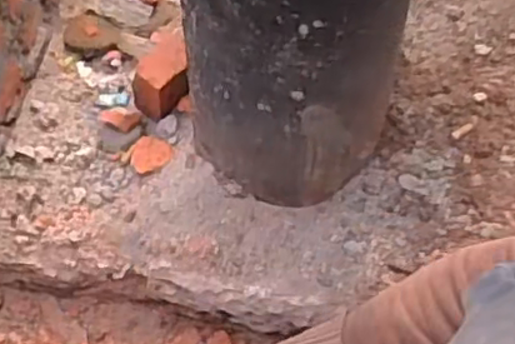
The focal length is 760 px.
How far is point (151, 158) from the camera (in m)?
0.861
